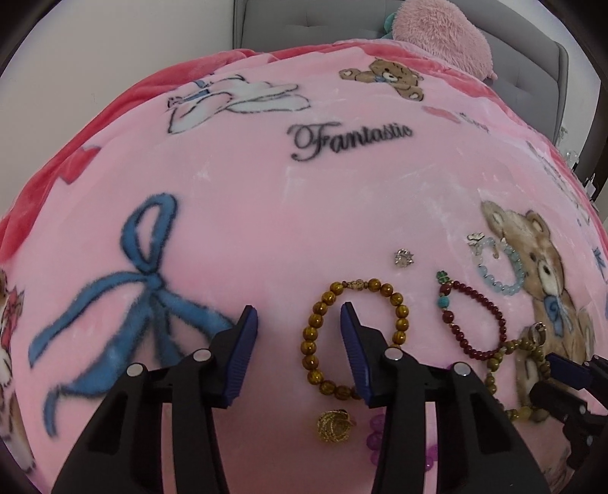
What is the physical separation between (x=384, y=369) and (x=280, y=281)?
0.077 metres

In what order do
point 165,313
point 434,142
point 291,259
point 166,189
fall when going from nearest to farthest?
point 165,313, point 291,259, point 166,189, point 434,142

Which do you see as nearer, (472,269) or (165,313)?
(165,313)

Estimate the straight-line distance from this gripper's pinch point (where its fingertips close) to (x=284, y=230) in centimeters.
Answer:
5.6

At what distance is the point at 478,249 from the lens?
0.151 meters

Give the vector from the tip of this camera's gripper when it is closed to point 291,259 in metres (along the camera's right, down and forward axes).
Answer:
(-0.005, -0.032, 0.008)

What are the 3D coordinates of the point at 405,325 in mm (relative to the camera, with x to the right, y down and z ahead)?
(58, 39, 116)

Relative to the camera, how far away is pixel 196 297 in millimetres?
120

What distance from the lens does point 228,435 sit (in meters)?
0.081

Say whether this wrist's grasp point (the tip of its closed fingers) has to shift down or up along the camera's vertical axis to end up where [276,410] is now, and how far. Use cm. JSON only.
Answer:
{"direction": "down", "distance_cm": 3.7}

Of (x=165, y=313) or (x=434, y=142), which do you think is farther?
(x=434, y=142)

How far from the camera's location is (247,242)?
0.467ft

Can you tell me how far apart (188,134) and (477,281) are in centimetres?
30.3

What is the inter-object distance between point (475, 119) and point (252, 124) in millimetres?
498

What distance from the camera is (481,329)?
114mm

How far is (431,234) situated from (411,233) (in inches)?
0.72

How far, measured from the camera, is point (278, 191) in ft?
0.554

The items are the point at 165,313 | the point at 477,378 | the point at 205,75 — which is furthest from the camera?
the point at 205,75

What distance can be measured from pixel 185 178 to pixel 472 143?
37.8cm

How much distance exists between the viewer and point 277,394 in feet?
0.315

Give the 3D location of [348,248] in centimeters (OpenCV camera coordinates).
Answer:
(3.0, -0.4, 14.6)

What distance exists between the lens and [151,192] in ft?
0.524

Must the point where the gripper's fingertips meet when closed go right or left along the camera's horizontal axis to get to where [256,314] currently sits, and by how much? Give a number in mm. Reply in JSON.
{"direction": "left", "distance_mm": 22}

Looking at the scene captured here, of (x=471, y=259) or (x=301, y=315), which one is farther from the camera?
(x=471, y=259)

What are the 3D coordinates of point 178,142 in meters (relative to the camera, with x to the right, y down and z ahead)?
(-0.130, -0.121, 0.203)

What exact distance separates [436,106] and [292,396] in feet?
1.649

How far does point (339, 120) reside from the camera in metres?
0.234
